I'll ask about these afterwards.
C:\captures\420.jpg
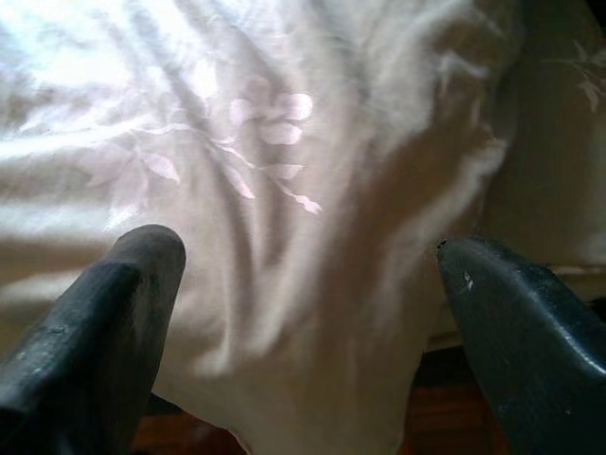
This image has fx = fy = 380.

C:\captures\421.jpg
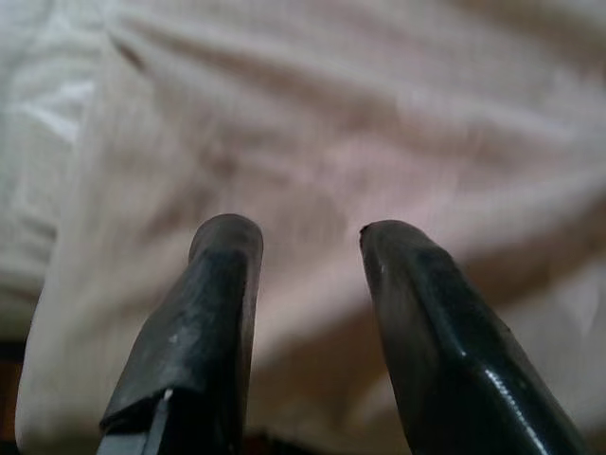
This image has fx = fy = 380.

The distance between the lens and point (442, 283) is 7 centimeters.
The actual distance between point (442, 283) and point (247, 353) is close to 4 centimeters.
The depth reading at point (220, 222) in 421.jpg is 9 centimeters.
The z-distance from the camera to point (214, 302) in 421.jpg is 6 centimeters.
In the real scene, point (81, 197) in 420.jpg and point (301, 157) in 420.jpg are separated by 10 centimeters, point to point.
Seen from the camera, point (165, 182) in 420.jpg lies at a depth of 17 centimeters.
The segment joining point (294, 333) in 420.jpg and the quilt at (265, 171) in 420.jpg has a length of 7 centimeters.
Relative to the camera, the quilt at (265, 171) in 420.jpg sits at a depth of 16 centimeters.
